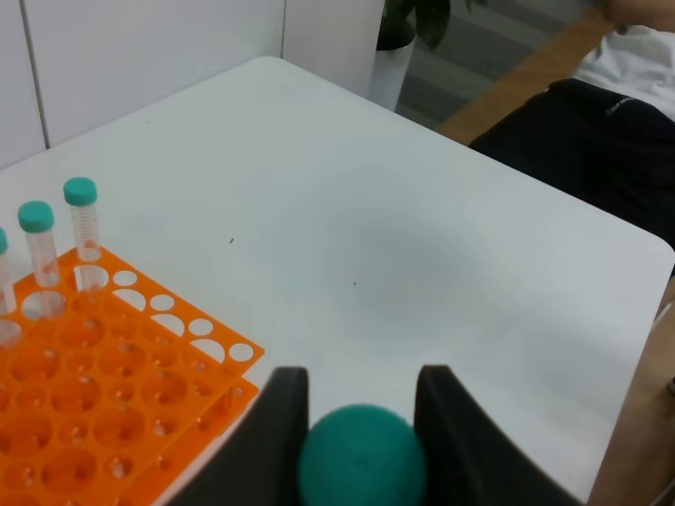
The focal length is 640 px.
How far away does the white plant pot seen at 392,64 sit from the point where this was shot? Answer in meters.
=> I'd estimate 1.509 meters.
Quick sanity check: the point at 577,413 more than 1 meter out from the camera? Reply YES or NO.
=> NO
Please tell me the depth of the point at 324,463 as seen from the camera. Answer in meters.
=> 0.102 meters from the camera.
does the point at 149,187 exceed 0.97 meters in distance from the camera
Reply YES or NO.
=> NO
Estimate depth: the point at 358,26. Answer in meters.
=> Roughly 1.052 meters.
Out of the point at 327,72 and the point at 647,341, which is closer in?
=> Going with the point at 647,341.
Please tell me the depth of the point at 448,89 as seen from the camera. Answer in meters.
=> Somewhere near 2.294 meters.
